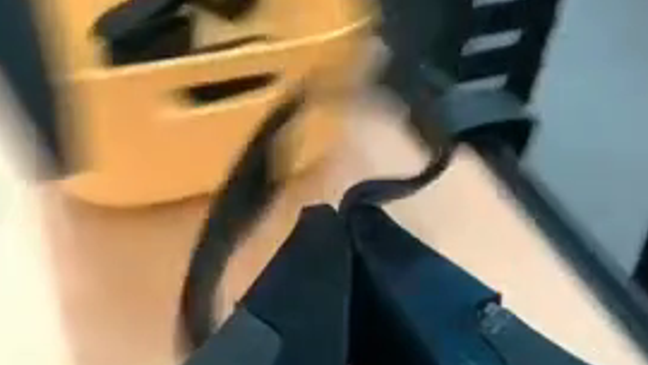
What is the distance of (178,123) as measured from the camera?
11.05 inches

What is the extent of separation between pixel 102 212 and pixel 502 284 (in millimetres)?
160

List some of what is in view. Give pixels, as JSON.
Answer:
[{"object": "thin black band", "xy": [229, 222]}]

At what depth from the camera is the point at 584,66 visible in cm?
181.1

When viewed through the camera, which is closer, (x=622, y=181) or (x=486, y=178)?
(x=486, y=178)

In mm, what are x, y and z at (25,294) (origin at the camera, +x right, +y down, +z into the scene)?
(-110, 41, 282)

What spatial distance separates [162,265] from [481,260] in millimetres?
123

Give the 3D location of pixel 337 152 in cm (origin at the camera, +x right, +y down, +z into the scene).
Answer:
(0.5, -1.4, 34.9)

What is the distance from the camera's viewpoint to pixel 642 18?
1983 mm

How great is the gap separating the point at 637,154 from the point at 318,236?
1619 millimetres

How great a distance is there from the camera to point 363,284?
0.282ft

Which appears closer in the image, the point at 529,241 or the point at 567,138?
the point at 529,241

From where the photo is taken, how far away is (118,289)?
28.7 centimetres

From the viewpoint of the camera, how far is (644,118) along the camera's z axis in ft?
5.51

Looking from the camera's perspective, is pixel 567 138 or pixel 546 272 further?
pixel 567 138

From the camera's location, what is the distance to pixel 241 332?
71 millimetres

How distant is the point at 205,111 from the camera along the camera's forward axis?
0.28m

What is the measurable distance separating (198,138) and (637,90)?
64.86 inches
